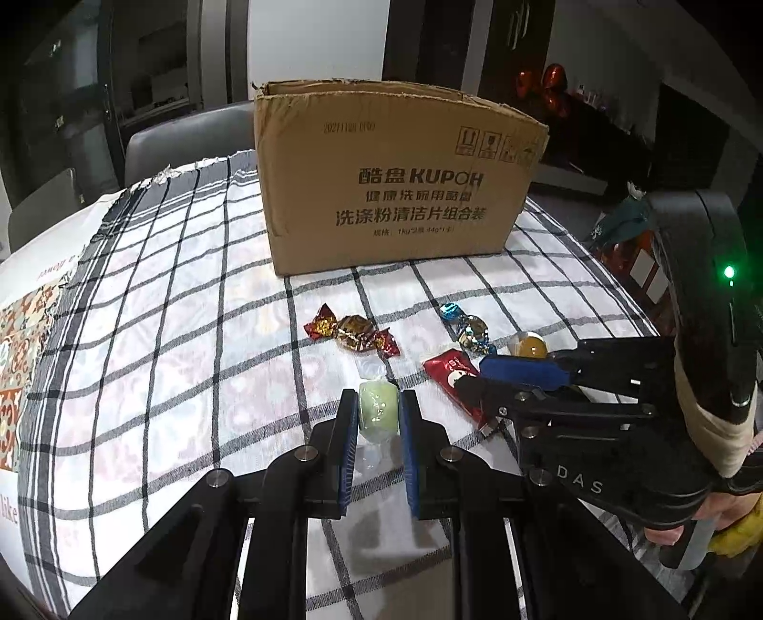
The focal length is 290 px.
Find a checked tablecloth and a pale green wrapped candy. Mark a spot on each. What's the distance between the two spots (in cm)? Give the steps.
Checked tablecloth: pixel (167, 334), depth ≈ 19.2 cm
Pale green wrapped candy: pixel (378, 411), depth ≈ 11.6 cm
Offset across the image ≈ 17.1 cm
Depth offset = 19.2 - 11.6 = 7.6 cm
Total distance = √(offset across the image² + depth offset²) = √(17.1² + 7.6²) = 18.7 cm
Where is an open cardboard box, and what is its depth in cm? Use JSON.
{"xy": [396, 177], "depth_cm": 19.1}
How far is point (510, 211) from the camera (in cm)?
24.4
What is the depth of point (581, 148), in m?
2.074
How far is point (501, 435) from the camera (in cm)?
16.6
